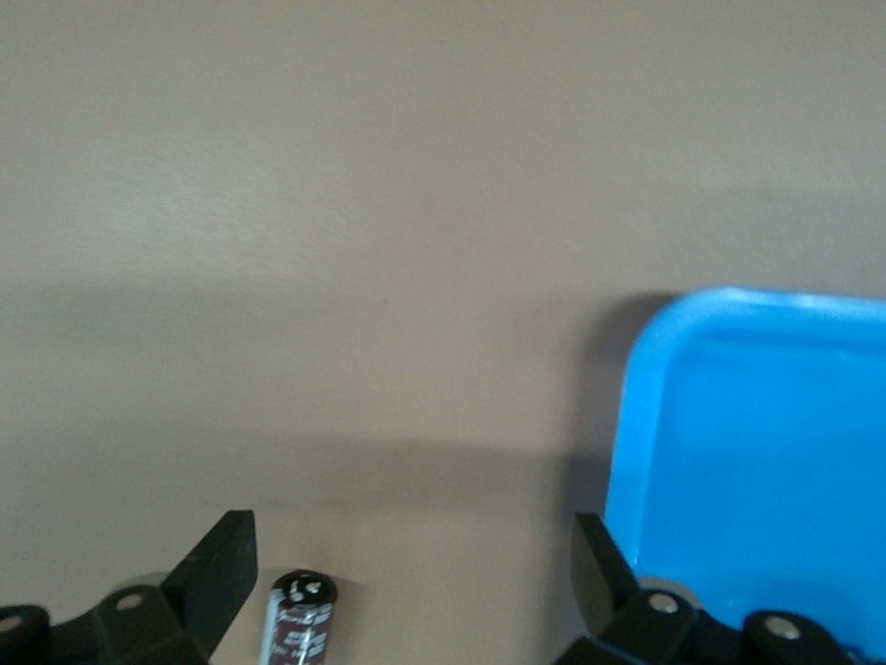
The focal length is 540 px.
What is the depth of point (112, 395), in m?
0.253
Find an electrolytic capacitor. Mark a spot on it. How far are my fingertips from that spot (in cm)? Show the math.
Where the fingertips would meet: pixel (413, 541), depth ~ 16.4 cm
Electrolytic capacitor: pixel (302, 621), depth ~ 23.1 cm
Ahead = object depth - fingertip depth = 23.1 - 16.4 = 6.7 cm
Right of the fingertips ~ -5.2 cm
Down from the fingertips ~ 6.0 cm
Distance = sqrt(ahead**2 + right**2 + down**2) = sqrt(6.7**2 + (-5.2)**2 + 6.0**2) = 10.4 cm
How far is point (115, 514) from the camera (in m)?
0.261
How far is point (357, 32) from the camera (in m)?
0.224
